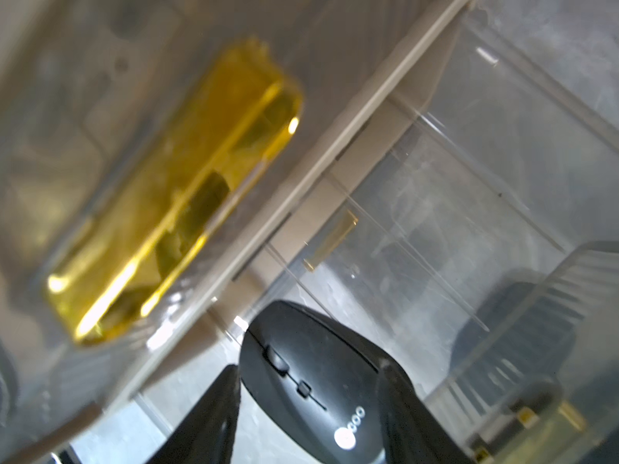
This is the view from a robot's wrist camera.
Q: How far is the mouse from the end of the gripper fingers?
A: 0.036 m.
